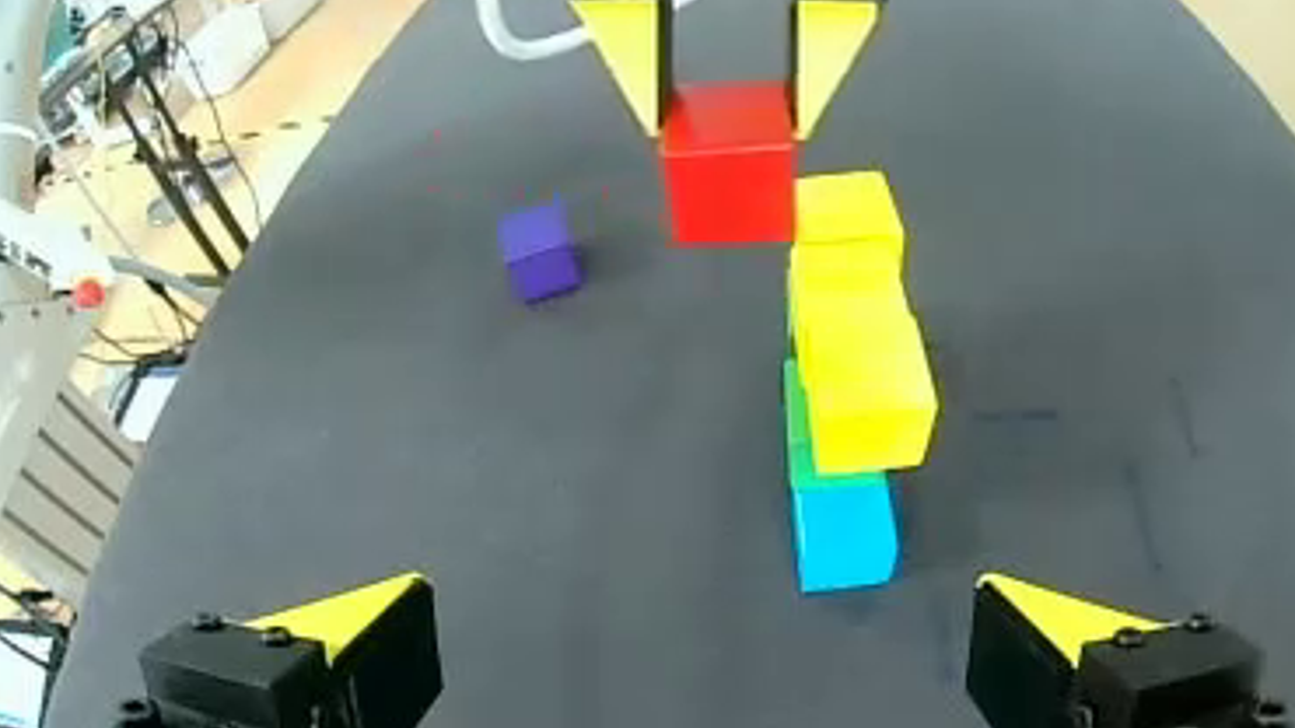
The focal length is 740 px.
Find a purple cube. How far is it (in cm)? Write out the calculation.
Location: (540, 250)
Edge pixels: (525, 208), (553, 295)
Size in pixels = sqrt((553 - 525)^2 + (295 - 208)^2) = 91 px
True size ≈ 4.2 cm
Distance = focal length * true size / size in pixels = 740 * 4.2 / 91 = 34.2 cm
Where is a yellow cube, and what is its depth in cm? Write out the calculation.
Location: (866, 372)
Edge pixels: (855, 294), (881, 470)
Size in pixels = sqrt((881 - 855)^2 + (470 - 294)^2) = 178 px
True size ≈ 4.8 cm
Distance = focal length * true size / size in pixels = 740 * 4.8 / 178 = 20.0 cm
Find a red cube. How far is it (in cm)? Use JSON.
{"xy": [726, 141], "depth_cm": 16.9}
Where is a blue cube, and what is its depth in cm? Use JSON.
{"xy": [841, 512], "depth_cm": 22.1}
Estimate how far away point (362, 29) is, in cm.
249.0
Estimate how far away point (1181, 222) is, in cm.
33.4
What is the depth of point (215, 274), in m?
1.587
